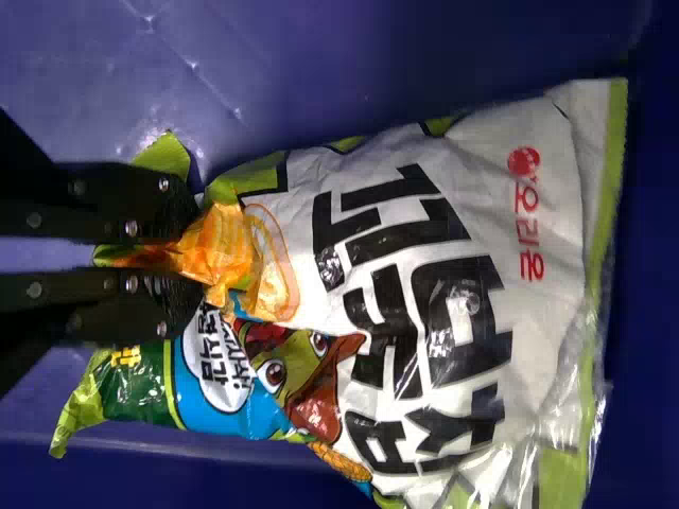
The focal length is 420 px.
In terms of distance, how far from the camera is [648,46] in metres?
0.160

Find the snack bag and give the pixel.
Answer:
[424,319]

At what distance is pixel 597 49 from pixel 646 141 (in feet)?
0.138

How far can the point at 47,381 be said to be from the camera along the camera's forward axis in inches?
8.85

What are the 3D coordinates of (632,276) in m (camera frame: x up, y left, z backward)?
(-0.009, -0.112, -0.161)

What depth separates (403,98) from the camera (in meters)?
0.178

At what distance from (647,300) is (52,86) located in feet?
0.881

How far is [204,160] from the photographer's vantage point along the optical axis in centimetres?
19.1

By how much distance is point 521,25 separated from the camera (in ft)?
0.545

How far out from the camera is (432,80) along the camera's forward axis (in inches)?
6.88

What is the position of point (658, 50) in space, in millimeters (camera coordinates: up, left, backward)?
(76, -119, -157)

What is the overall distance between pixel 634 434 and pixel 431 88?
0.159m

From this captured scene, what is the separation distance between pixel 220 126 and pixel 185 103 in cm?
1.9

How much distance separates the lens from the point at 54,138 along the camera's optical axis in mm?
197

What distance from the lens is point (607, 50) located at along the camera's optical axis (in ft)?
0.543
